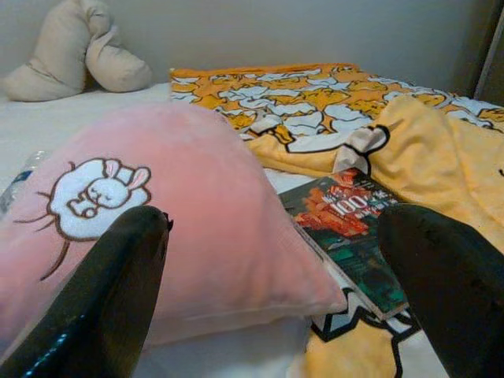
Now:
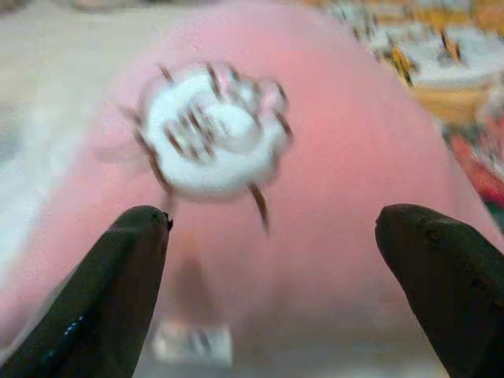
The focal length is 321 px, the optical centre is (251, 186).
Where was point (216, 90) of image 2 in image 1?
[105, 172]
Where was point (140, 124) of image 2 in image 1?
[49, 199]
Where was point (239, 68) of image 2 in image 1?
[122, 158]
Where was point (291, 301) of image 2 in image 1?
hidden
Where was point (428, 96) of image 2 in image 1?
[300, 161]
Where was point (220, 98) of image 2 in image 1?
[106, 177]
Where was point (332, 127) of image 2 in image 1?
[180, 191]
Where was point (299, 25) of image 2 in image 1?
[174, 124]
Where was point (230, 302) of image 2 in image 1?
hidden
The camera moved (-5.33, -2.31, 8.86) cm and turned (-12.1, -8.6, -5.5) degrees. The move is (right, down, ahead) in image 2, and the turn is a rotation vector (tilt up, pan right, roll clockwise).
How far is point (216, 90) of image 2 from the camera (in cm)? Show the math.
In image 1: (105, 172)
Lens distortion: small
Without the rotation = (105, 172) rotated by (12.1, 8.6, 5.5) degrees = (161, 93)
Shift in x = 161 - 216 = -55 px
Pixels from centre = 161 - 251 = -90 px
Depth = (focal length * move right - pixels from centre * move ahead) / shift = (321 * (-5.33) - (-90) * 8.86) / (-55) = (-1710.93 - (-797.4)) / (-55) = -913.53 / (-55) = 16.6 cm
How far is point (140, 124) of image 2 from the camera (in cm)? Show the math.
In image 1: (49, 199)
Lens distortion: small
Without the rotation = (49, 199) rotated by (12.1, 8.6, 5.5) degrees = (111, 116)
Shift in x = 111 - 140 = -29 px
Pixels from centre = 111 - 251 = -140 px
Depth = (focal length * move right - pixels from centre * move ahead) / shift = (321 * (-5.33) - (-140) * 8.86) / (-29) = (-1710.93 - (-1240.4)) / (-29) = -470.53 / (-29) = 16.2 cm
